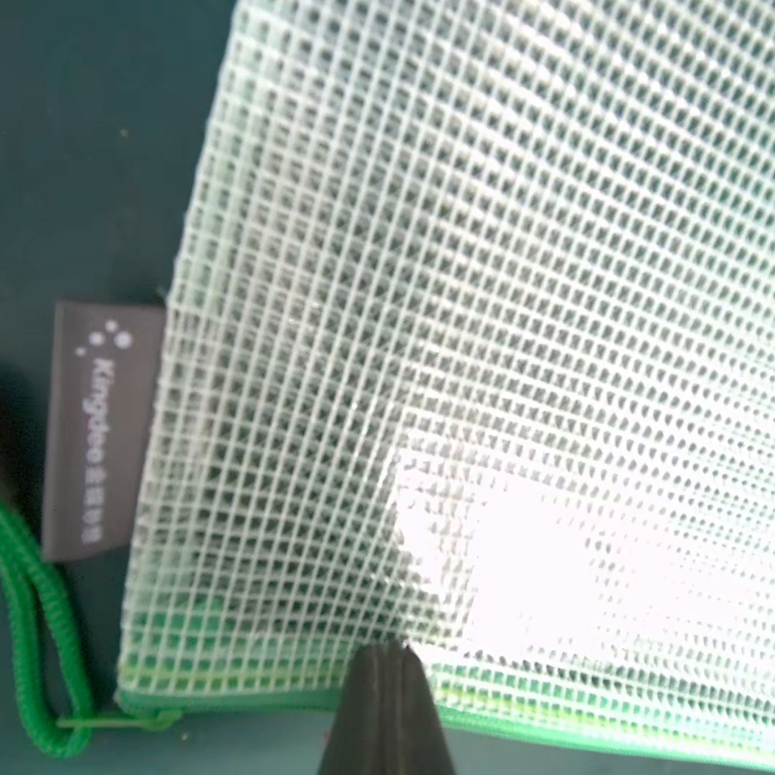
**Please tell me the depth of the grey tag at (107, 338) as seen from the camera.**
7.1 centimeters or so.

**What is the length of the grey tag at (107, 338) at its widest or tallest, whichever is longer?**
3.6 centimeters, roughly.

